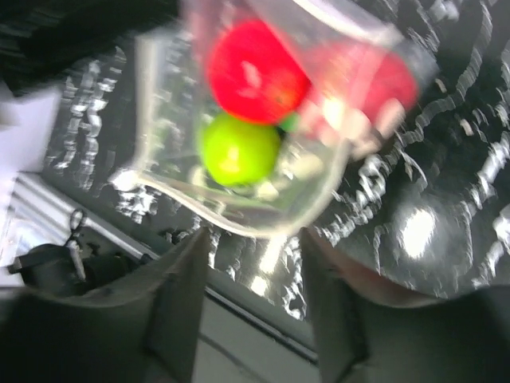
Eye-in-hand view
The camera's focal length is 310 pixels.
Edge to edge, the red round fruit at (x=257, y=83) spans 0.066 meters.
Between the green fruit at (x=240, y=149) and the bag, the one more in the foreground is the bag.
